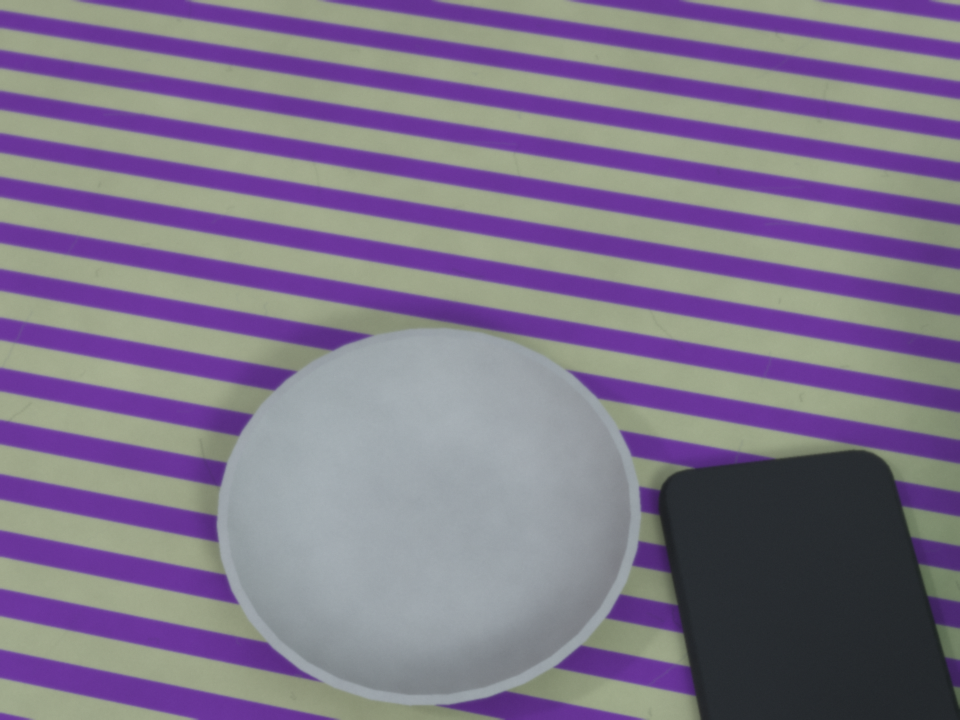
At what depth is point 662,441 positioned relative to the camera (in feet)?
1.879

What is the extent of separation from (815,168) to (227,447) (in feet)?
0.752

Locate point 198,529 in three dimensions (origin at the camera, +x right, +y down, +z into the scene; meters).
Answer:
(-0.088, 0.053, 0.558)

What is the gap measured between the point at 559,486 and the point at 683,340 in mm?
73

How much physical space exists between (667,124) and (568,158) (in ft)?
0.128

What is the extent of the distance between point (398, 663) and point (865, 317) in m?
0.199

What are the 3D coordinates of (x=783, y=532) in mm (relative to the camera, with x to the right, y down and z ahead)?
(93, 53, 545)

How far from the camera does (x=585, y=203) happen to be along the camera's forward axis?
62.4 cm

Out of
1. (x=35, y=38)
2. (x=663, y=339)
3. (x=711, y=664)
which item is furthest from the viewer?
(x=35, y=38)

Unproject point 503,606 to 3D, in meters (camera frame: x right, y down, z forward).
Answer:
(0.007, 0.074, 0.538)

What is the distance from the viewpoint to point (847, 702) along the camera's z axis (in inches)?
20.31

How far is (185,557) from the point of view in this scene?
55.3cm

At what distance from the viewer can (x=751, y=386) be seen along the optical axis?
583mm

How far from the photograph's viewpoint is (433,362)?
1.867ft

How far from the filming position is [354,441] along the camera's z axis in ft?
1.860

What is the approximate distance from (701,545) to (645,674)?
4.3 centimetres

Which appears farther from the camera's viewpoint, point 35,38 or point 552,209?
point 35,38

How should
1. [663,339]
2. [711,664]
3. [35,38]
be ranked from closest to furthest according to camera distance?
[711,664] → [663,339] → [35,38]

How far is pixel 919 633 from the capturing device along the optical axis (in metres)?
0.527

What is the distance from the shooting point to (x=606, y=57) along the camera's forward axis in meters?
0.660

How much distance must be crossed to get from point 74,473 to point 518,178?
0.185 m

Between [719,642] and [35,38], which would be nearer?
[719,642]
